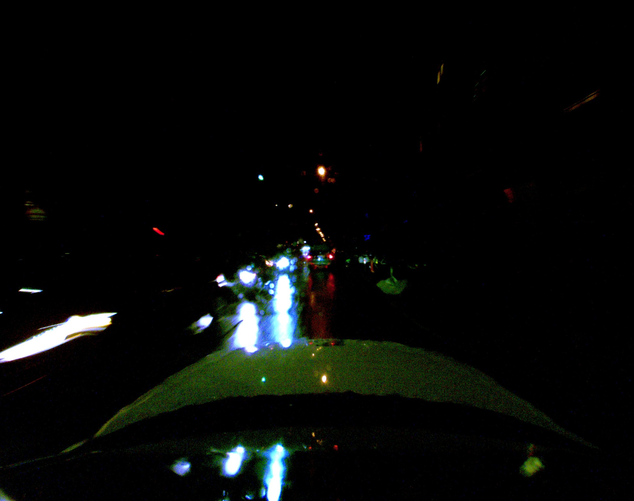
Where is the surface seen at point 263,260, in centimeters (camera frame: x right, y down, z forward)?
(-221, 42, 903)

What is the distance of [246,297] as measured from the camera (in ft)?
23.1

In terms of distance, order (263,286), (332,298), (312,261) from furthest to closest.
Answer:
(312,261)
(263,286)
(332,298)

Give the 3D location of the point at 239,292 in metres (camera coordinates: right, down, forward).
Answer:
(-2.61, 1.37, 7.54)

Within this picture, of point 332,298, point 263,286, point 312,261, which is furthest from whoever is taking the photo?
point 312,261

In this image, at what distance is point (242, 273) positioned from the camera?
771 centimetres

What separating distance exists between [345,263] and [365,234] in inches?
1281

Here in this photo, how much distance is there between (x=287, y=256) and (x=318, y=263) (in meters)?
2.81

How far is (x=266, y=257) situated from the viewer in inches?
364

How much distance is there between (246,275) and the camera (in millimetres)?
7785

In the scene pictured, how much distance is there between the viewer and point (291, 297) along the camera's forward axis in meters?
7.09

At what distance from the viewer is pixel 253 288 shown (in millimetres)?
8201

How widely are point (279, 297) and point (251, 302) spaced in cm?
80

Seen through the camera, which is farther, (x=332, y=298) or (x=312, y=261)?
(x=312, y=261)

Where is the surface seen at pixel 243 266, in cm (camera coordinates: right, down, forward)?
(-261, 56, 790)

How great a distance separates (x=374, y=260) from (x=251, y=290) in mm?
8811

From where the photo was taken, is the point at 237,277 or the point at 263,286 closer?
the point at 237,277

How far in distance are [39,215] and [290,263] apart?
49.2 ft

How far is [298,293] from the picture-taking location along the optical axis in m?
7.41

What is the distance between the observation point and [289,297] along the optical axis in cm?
703

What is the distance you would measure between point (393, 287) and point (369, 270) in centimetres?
517

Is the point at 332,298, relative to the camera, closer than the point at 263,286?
Yes

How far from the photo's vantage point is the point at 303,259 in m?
16.7
